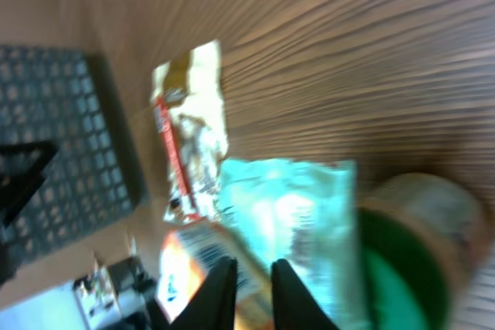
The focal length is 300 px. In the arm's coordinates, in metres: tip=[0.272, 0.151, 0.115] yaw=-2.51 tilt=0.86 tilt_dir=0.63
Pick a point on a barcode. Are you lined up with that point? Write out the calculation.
Barcode: at (211, 252)
Spot straight below the gripper: (309, 239)
Error right in the image ≈ -0.043 m
Error up in the image ≈ -0.025 m
Image right, in the arm's axes = (cos(yaw), sin(yaw)) = (cos(-2.51), sin(-2.51)) = (-0.807, -0.590)
Image up, in the arm's axes = (-sin(yaw), cos(yaw)) = (0.590, -0.807)
Move = error right · image right + error up · image up = -0.043 · (-0.807, -0.590) + (-0.025) · (0.590, -0.807) = (0.020, 0.046) m
Goal = tip + move = (0.272, 0.151) + (0.020, 0.046) = (0.292, 0.197) m
Distance to move = √(0.020² + 0.046²) = 0.050 m
Lined up (within 0.02 m)? 0.050 ≥ 0.02, so no
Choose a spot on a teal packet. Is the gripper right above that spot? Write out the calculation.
Teal packet: at (287, 198)
Spot straight below the gripper: (309, 239)
Error right in the image ≈ -0.015 m
Error up in the image ≈ 0.011 m
Image right, in the arm's axes = (cos(yaw), sin(yaw)) = (cos(-2.51), sin(-2.51)) = (-0.807, -0.590)
Image up, in the arm's axes = (-sin(yaw), cos(yaw)) = (0.590, -0.807)
Move = error right · image right + error up · image up = -0.015 · (-0.807, -0.590) + 0.011 · (0.590, -0.807) = (0.019, 0.000) m
Goal = tip + move = (0.272, 0.151) + (0.019, 0.000) = (0.291, 0.151) m
Distance to move = √(0.019² + 0.000²) = 0.019 m
Lined up (within 0.02 m)? 0.019 < 0.02, so yes
